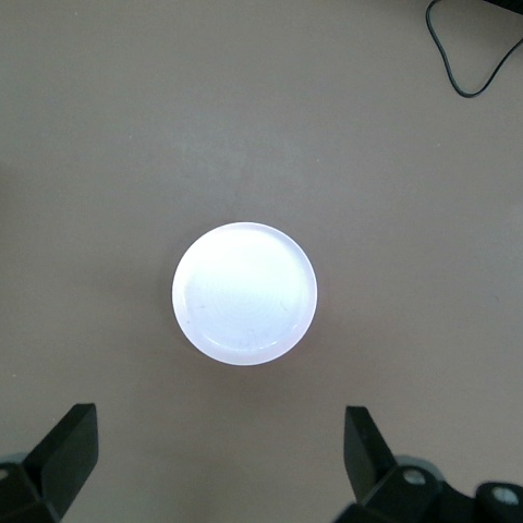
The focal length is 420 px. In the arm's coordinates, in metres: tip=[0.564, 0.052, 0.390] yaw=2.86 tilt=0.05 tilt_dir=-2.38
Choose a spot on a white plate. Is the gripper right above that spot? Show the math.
White plate: pixel (244, 280)
Where the gripper would land: (234, 288)
Error right in the image: about 0.014 m
Error up in the image: about 0.010 m
Image right, in the arm's axes = (cos(yaw), sin(yaw)) = (cos(2.86), sin(2.86)) = (-0.961, 0.278)
Image up, in the arm's axes = (-sin(yaw), cos(yaw)) = (-0.278, -0.961)
Move = error right * image right + error up * image up = 0.014 * (-0.961, 0.278) + 0.010 * (-0.278, -0.961) = (-0.016, -0.006) m
New position = tip + move = (0.564, 0.052) + (-0.016, -0.006) = (0.548, 0.046) m
Distance to move = sqrt((-0.016)^2 + (-0.006)^2) = 0.017 m
Lined up (within 0.02 m)? 0.017 < 0.02, so yes
